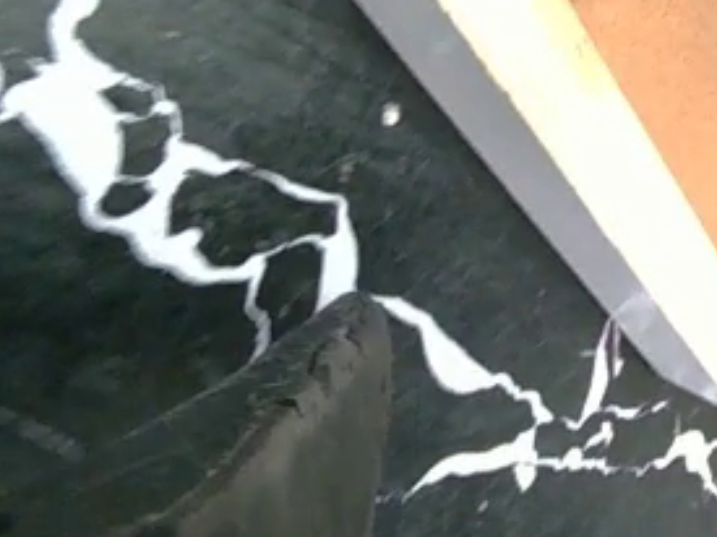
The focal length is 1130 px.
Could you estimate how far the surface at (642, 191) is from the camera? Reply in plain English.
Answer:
Maybe 6.6 inches.
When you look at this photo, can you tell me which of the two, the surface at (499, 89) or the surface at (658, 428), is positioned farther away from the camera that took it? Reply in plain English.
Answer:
The surface at (658, 428) is farther.
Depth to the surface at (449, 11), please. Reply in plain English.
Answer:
5.1 inches.
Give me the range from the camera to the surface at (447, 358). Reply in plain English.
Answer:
About 7.2 inches.
